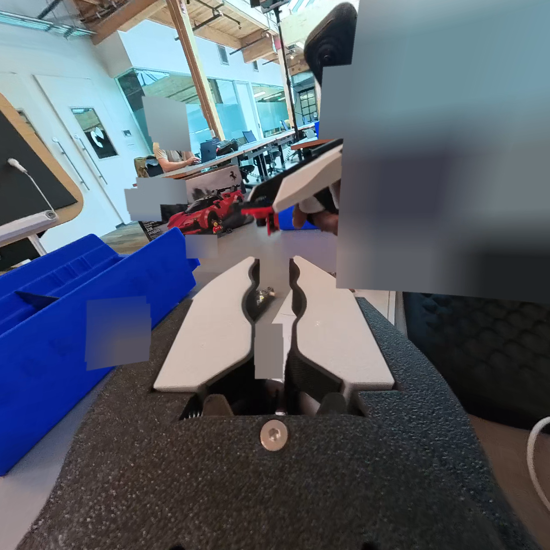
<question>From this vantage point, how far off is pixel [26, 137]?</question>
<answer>around 14.7 in</answer>
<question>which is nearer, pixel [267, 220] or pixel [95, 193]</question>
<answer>pixel [267, 220]</answer>
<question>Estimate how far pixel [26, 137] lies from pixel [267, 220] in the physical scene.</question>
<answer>around 19.4 in</answer>
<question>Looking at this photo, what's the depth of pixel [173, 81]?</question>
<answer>around 195.3 in</answer>
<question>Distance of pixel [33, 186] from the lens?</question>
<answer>around 14.4 in</answer>
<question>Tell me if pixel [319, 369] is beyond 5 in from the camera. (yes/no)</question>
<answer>no</answer>
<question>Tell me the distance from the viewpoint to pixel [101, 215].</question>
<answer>around 166.0 in</answer>
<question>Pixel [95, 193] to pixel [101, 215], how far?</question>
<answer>around 15.5 in</answer>
